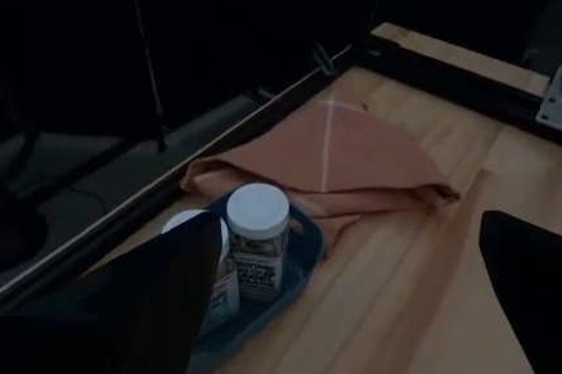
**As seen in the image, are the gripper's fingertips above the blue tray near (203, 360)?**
Yes

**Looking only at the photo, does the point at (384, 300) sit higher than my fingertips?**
No

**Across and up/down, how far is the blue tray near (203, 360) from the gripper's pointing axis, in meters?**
Left 0.090 m, down 0.176 m

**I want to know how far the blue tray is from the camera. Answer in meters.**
0.291 m

